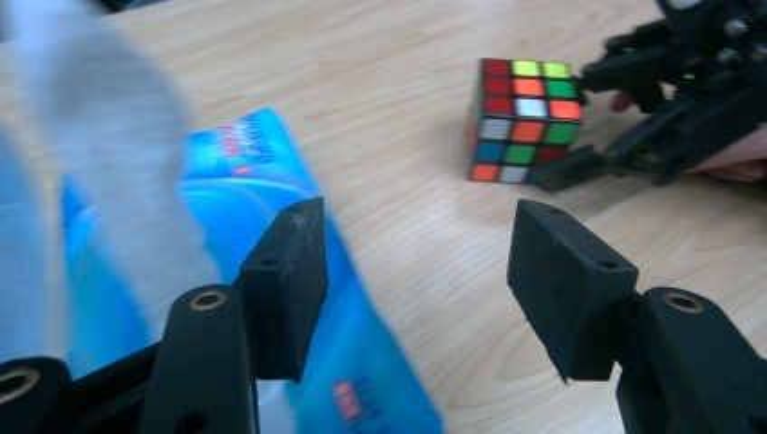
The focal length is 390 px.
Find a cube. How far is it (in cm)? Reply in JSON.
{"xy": [525, 114], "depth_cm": 21.7}
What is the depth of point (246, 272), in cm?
7.2
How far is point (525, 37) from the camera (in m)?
0.360
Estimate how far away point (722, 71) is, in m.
0.190
